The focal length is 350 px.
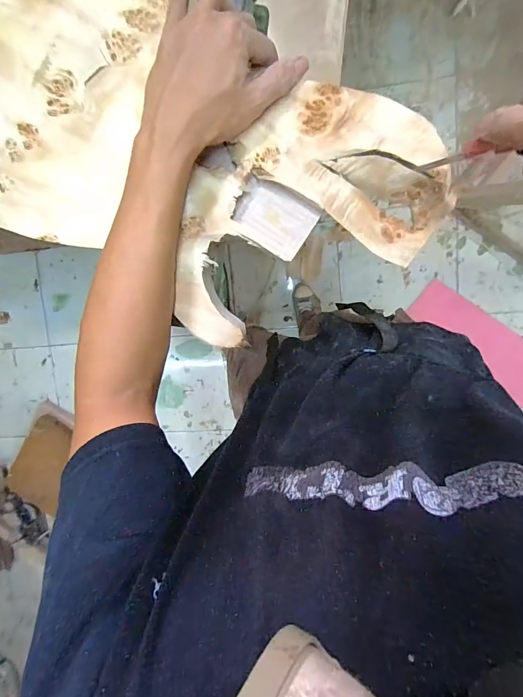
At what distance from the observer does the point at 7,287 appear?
53.46 inches

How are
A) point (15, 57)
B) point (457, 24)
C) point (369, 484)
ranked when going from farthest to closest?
point (457, 24) > point (15, 57) > point (369, 484)

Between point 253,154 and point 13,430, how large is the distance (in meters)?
1.65

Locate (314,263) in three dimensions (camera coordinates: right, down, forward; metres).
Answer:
(0.187, -0.315, 1.308)

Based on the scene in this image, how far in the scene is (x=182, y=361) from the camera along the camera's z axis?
1.41 meters

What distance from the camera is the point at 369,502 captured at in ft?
0.75

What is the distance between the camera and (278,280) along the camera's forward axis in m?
1.32

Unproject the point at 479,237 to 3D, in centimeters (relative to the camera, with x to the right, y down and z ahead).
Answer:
(72.6, -37.9, 125.2)

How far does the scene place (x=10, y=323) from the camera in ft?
4.60

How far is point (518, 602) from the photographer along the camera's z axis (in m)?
0.17

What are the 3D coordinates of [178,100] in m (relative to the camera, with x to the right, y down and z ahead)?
(-0.065, -0.192, 0.257)

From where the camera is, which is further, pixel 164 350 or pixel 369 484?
pixel 164 350

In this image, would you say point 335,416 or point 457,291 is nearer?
point 335,416

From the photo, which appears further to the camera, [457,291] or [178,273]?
[457,291]

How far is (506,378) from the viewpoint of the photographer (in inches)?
51.27

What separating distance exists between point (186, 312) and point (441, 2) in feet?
4.72

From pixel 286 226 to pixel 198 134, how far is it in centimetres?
11.2

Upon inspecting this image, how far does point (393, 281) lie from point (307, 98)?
1082 mm

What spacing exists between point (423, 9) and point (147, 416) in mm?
1515

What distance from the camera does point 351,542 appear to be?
0.19 metres

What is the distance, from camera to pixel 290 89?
0.30m

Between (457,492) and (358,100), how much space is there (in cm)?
31.5

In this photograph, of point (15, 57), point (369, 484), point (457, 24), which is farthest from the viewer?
point (457, 24)
